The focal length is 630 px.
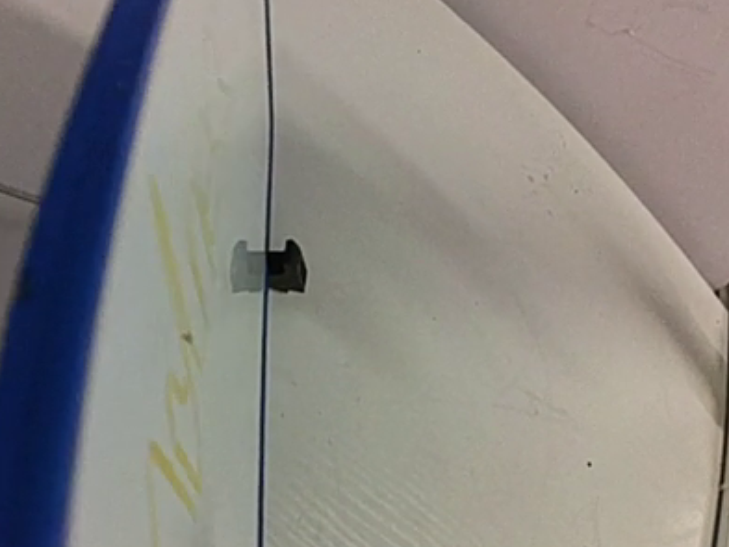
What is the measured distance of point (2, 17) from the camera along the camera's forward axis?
0.30 metres

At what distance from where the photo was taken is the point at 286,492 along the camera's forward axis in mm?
262

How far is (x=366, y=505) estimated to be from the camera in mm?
280

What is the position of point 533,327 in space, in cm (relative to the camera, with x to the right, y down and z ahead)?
(11.4, 3.5, 41.5)

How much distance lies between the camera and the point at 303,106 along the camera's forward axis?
15.67 inches

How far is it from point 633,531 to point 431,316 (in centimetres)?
20.7

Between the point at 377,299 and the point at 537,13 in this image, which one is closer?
the point at 377,299

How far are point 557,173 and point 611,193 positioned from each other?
86 mm

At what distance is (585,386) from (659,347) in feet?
0.45

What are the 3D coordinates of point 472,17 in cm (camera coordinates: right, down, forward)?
(11.7, -27.2, 63.0)

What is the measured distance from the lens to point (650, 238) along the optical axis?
600 mm

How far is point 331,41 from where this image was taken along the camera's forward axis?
0.46 metres

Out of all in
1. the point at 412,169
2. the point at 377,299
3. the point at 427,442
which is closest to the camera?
the point at 427,442

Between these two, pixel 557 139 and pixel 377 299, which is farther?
pixel 557 139

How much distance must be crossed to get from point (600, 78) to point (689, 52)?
10.0 cm

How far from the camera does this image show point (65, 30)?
12.72 inches

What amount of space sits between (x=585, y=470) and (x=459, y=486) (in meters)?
0.11

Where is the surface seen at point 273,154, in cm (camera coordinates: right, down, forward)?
(-5.2, -6.9, 35.9)

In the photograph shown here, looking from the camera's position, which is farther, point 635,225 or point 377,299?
point 635,225

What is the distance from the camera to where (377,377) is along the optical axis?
32.1cm

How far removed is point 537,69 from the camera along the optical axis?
638 millimetres

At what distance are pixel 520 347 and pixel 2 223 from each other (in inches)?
12.15

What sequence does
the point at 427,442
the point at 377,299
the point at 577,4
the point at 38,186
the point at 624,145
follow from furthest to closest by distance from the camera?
the point at 624,145, the point at 577,4, the point at 377,299, the point at 427,442, the point at 38,186
